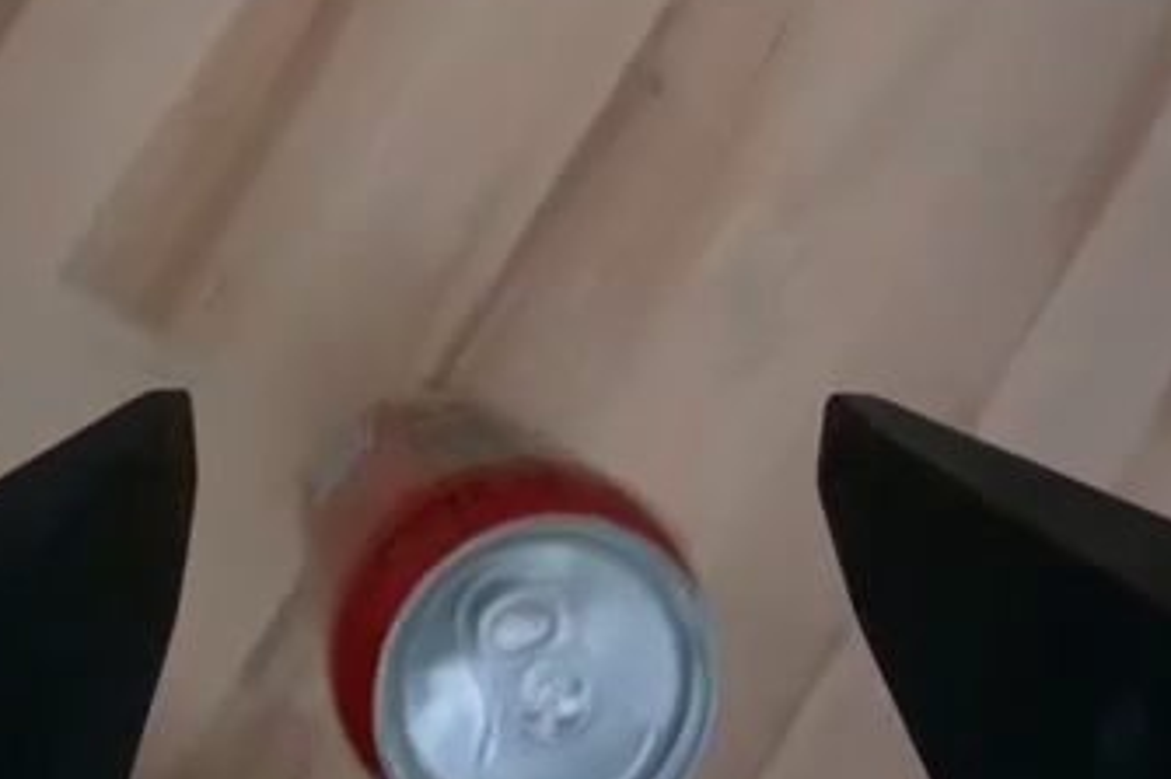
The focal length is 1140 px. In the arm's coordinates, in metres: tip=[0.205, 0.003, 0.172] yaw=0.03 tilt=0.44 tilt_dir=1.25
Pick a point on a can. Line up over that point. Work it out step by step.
Can: at (519, 627)
Where the gripper would land: (357, 374)
Gap right in the picture ≈ 0.014 m
Gap up in the picture ≈ -0.033 m
Picture right, in the arm's axes = (cos(yaw), sin(yaw)) = (cos(0.03), sin(0.03)) = (1.000, 0.030)
Picture up, in the arm's axes = (-sin(yaw), cos(yaw)) = (-0.030, 1.000)
Move = gap right × picture right + gap up × picture up = 0.014 × (1.000, 0.030) + (-0.033) × (-0.030, 1.000) = (0.015, -0.033) m
New position = tip + move = (0.205, 0.003) + (0.015, -0.033) = (0.220, -0.030) m
Distance to move = √(0.015² + (-0.033)²) = 0.036 m
Lined up before moving (within 0.02 m)? 0.036 ≥ 0.02, so no
